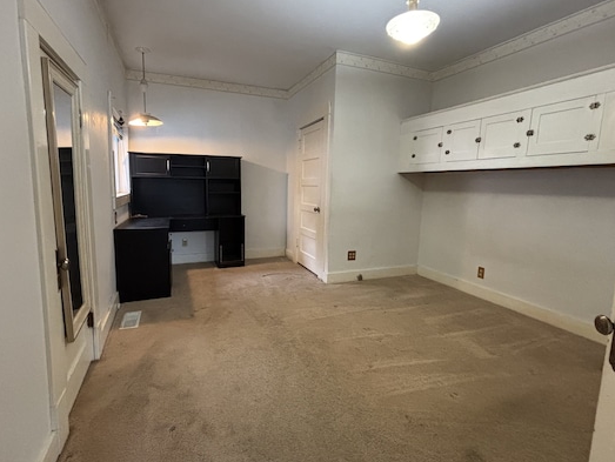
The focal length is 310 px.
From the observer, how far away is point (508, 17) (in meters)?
2.71

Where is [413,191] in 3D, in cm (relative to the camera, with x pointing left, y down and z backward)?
(-141, -54, -415)

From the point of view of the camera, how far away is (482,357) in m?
2.28

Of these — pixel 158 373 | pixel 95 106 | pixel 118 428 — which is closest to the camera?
pixel 118 428

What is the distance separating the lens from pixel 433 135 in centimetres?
348

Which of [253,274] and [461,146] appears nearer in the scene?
[461,146]

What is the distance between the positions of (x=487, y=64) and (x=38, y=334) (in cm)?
438

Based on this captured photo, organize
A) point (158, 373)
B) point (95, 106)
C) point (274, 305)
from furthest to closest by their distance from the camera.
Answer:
point (274, 305) > point (95, 106) > point (158, 373)

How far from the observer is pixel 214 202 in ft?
15.2

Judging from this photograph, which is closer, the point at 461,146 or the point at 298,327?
the point at 298,327

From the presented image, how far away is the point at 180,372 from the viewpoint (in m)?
1.97

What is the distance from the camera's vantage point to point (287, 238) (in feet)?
17.0

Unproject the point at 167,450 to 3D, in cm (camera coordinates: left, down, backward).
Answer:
(65, 101, -141)

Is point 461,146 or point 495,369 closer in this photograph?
point 495,369

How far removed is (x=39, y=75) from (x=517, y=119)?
3.27m

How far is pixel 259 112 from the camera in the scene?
15.7ft

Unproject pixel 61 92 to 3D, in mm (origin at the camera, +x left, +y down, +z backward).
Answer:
(1352, -763, -1605)

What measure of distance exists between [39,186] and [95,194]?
1.12 meters

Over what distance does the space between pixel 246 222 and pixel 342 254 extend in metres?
1.83

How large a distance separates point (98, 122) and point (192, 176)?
198 cm

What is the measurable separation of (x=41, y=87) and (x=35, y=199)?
510 mm

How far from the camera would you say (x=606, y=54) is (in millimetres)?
2500

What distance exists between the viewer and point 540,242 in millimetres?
2916
